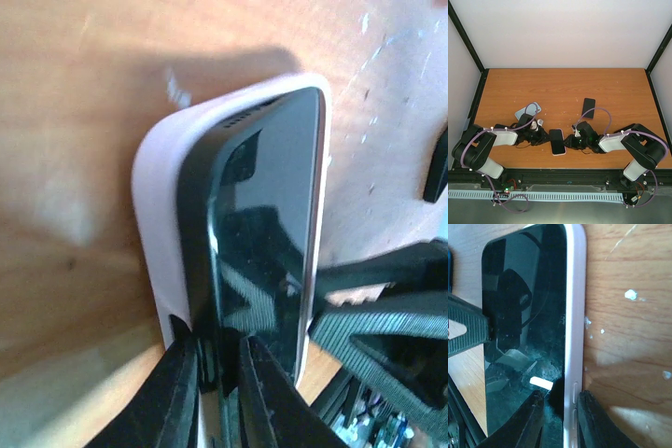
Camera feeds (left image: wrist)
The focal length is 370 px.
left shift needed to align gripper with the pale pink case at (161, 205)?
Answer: Yes.
